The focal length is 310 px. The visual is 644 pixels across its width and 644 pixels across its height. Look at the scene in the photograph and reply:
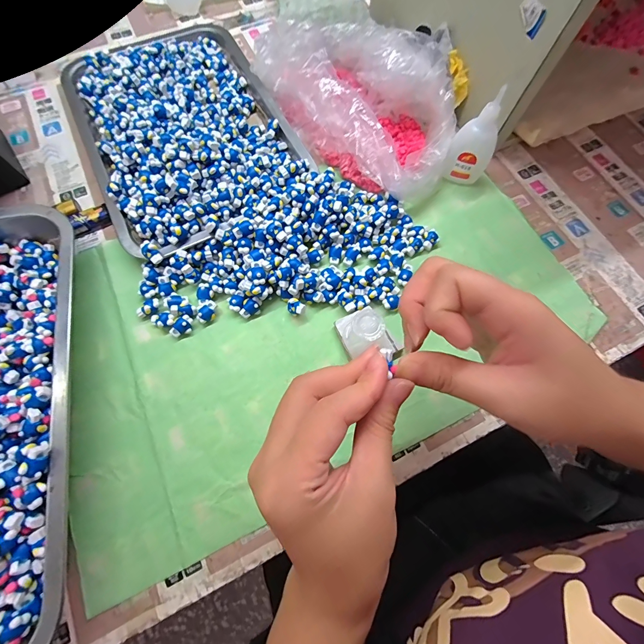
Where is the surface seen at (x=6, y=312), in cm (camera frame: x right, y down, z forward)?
(-28.0, -0.8, 27.9)

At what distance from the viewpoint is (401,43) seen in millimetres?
327

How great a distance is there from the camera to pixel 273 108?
36.8cm

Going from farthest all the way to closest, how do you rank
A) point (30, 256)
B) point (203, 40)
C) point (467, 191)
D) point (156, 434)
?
point (203, 40) > point (467, 191) > point (30, 256) > point (156, 434)

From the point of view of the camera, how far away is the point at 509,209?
341 mm

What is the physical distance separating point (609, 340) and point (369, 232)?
0.246m

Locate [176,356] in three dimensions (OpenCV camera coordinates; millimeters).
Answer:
(-131, 31, 284)

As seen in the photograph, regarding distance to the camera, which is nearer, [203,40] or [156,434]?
[156,434]

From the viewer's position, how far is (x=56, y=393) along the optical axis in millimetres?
230

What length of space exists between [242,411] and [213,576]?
118mm

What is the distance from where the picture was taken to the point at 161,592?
22.8cm

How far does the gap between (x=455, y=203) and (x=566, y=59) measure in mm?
262

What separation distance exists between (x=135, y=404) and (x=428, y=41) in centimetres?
45.6

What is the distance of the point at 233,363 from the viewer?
28.3 centimetres

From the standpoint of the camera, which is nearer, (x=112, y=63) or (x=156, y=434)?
(x=156, y=434)

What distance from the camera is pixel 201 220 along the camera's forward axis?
1.009 ft

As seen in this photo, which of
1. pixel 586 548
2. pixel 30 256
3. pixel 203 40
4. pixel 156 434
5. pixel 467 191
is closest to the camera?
pixel 586 548

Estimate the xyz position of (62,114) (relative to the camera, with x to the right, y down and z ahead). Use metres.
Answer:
(-0.314, -0.251, 0.380)

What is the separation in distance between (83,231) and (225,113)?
0.203 m

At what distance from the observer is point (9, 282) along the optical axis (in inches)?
10.96

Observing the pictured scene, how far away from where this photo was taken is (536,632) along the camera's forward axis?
0.466 feet

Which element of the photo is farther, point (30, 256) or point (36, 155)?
point (36, 155)

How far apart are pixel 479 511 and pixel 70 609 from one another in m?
0.334
